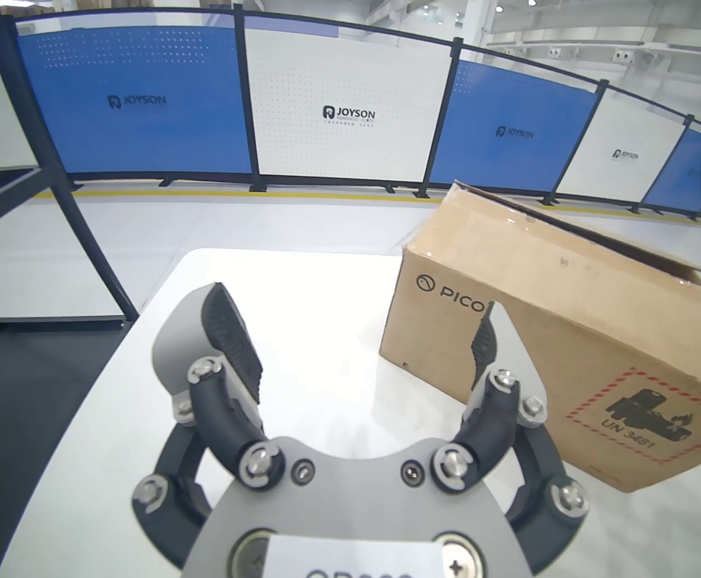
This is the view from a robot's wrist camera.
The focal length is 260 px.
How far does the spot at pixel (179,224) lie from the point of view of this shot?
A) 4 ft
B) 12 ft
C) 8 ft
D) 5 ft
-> D) 5 ft
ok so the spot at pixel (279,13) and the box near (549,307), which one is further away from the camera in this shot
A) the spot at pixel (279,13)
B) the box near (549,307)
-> A) the spot at pixel (279,13)
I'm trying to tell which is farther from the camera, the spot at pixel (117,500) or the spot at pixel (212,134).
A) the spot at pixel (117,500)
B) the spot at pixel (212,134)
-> B) the spot at pixel (212,134)
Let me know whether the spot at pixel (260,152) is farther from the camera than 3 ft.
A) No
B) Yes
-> B) Yes
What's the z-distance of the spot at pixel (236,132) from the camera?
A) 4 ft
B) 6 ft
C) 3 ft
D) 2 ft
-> B) 6 ft
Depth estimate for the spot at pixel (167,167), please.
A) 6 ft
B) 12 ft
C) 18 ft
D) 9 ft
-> A) 6 ft
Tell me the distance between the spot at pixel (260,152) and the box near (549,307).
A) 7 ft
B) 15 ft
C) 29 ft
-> A) 7 ft
